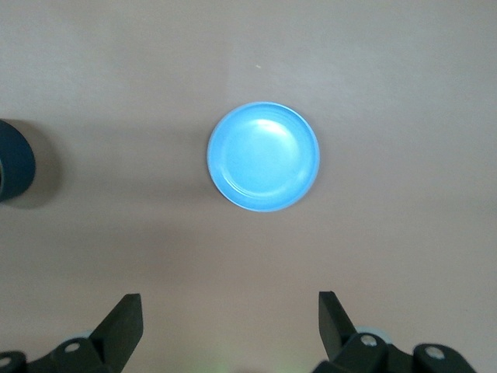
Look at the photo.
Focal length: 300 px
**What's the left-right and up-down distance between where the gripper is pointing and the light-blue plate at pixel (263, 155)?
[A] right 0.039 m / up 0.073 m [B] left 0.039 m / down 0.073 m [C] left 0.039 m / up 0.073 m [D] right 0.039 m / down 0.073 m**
A

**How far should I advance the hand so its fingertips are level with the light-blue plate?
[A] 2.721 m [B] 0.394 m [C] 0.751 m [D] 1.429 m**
B

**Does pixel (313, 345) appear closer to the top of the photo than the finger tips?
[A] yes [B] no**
B

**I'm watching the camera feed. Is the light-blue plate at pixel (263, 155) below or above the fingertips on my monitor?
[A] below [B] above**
B

